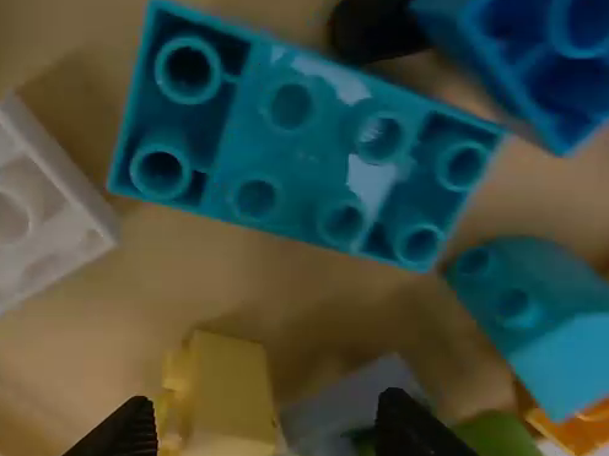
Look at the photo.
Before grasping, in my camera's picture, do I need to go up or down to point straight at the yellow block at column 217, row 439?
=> down
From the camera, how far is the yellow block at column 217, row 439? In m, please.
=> 0.104
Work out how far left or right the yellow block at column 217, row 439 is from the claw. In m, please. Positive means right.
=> -0.012
